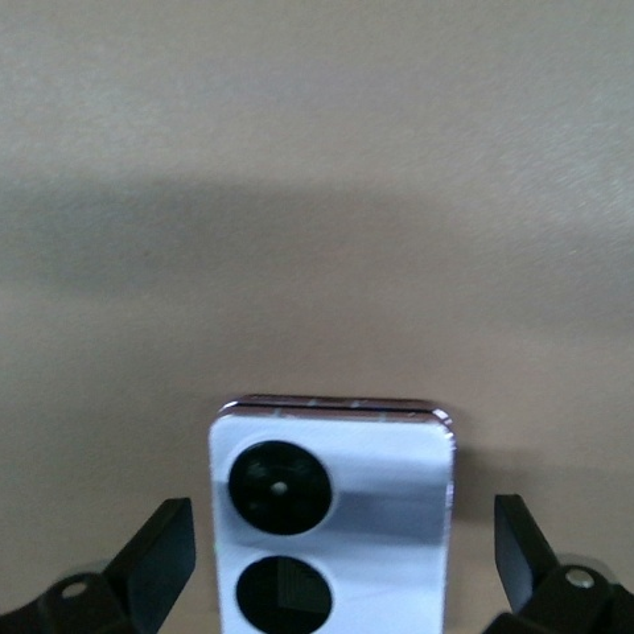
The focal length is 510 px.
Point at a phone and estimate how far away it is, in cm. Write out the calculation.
Location: (332, 488)
Edges: (214, 514), (449, 514)
Size in the image = 449 - 214 = 235 px
Actual size: about 7.1 cm
Distance from the camera = focal length * actual size / size in the image = 510 * 7.1 / 235 = 15.4 cm
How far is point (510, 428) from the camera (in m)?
0.161
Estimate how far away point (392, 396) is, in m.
0.160
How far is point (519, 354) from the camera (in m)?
0.155
